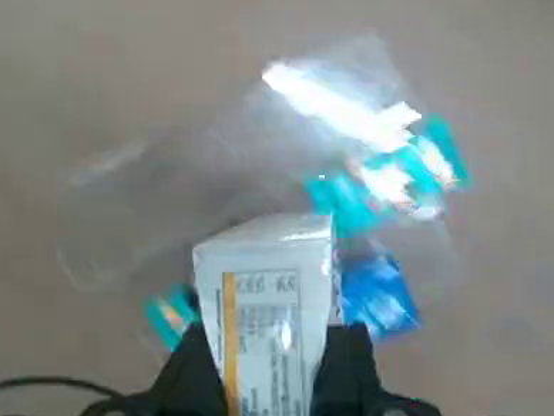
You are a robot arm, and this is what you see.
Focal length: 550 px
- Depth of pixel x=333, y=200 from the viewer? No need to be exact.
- Its depth is about 43 cm.
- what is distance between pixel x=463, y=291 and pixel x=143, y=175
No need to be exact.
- 35 cm
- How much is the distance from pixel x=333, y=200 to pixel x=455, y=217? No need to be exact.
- The distance is about 18 cm.
